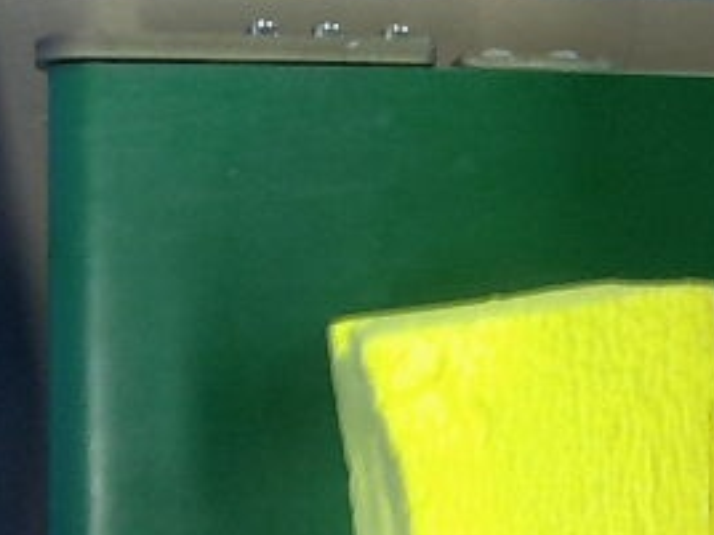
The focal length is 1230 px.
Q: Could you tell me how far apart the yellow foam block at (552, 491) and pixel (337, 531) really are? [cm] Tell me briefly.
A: The distance separating the yellow foam block at (552, 491) and pixel (337, 531) is roughly 6.8 centimeters.
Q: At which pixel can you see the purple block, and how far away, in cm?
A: I don't see the purple block anywhere in the frame.
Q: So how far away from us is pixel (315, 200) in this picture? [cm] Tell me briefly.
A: From where the picture was taken, pixel (315, 200) is about 25.0 centimeters away.
